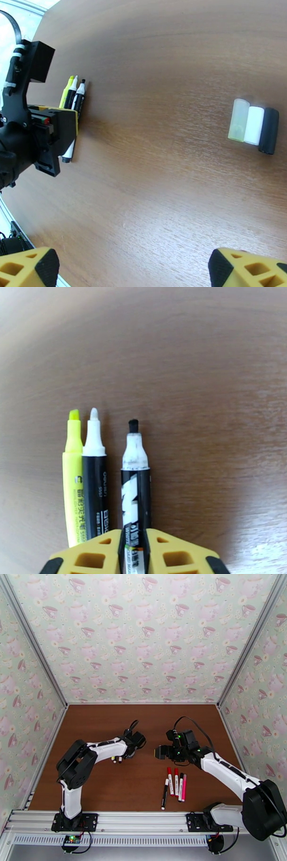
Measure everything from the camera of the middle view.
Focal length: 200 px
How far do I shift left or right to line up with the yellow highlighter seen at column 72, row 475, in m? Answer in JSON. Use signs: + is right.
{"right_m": -0.038}

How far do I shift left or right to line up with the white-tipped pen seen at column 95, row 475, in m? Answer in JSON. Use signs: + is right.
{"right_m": -0.024}

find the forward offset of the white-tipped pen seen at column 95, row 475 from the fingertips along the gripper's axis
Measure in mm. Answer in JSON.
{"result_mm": 24}

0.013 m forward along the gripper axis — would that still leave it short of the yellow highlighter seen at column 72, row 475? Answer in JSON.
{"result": true}

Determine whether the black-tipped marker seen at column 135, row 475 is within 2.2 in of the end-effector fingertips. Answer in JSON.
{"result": true}

